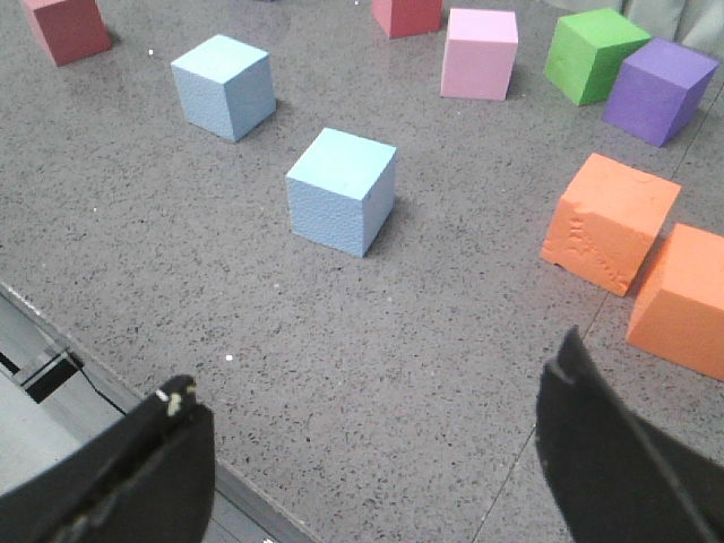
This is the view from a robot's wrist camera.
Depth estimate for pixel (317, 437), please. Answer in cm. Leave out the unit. 32.3
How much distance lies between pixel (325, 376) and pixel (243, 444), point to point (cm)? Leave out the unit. 6.2
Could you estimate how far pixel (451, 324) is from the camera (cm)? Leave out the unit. 37.5
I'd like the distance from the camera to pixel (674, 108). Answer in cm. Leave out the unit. 47.1
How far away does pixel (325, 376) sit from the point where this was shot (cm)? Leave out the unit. 34.8
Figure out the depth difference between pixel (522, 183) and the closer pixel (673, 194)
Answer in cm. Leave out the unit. 9.6
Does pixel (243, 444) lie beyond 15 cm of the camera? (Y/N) Y
